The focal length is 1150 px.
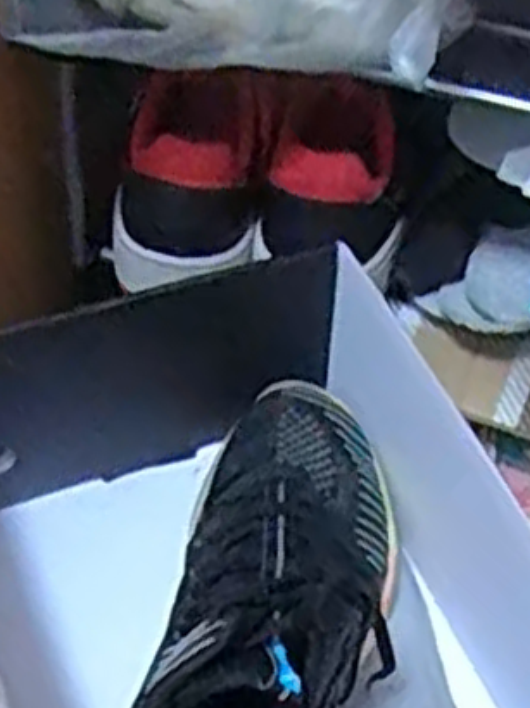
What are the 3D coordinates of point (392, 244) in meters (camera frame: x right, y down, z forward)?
(0.078, -0.065, 0.703)

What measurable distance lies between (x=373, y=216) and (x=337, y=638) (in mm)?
318

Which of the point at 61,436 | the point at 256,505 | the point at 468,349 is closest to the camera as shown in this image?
the point at 256,505

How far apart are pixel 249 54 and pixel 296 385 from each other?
167 mm

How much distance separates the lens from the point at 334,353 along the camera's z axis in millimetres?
651

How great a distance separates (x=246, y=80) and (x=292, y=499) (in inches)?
10.24

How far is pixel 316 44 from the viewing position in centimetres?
56.1

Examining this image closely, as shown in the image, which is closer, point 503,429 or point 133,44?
point 133,44

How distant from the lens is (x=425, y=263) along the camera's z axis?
28.03 inches

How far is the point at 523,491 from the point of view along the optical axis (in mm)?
734

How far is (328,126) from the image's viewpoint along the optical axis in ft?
2.28

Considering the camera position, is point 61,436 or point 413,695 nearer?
point 413,695

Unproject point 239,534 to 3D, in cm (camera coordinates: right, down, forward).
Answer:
(-1.2, 8.6, 54.3)

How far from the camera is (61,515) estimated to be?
0.65 m

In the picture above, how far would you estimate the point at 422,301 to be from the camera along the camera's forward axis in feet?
2.32

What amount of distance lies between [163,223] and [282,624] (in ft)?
0.90

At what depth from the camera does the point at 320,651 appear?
46.0 centimetres

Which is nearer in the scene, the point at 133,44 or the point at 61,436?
the point at 133,44

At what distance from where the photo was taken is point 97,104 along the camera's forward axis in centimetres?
68.7

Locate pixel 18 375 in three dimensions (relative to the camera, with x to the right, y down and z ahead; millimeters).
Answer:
(-126, 12, 596)

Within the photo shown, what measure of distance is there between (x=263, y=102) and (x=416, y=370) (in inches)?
7.25

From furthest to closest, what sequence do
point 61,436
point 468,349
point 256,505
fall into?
point 468,349 > point 61,436 > point 256,505

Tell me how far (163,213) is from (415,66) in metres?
0.20
